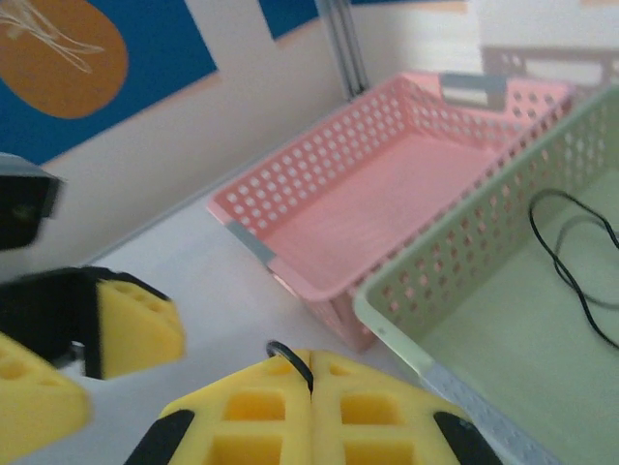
The distance from the camera to the surface at [131, 407] is 32.5 cm.
Along the camera's viewing axis, the surface at [119, 218] is 63.7 cm out.
distance from the surface at [119, 218] to the surface at [52, 27] is roughly 28.4 cm
Seen from the camera, the surface at [346, 373] lies at a depth of 7.8 cm.
Looking at the surface at [284, 182] and the surface at [39, 144], the camera sits closer to the surface at [284, 182].
The camera is separated from the surface at [52, 27] by 49.1 cm.
The surface at [495, 144] appears at a camera distance of 40.3 cm.
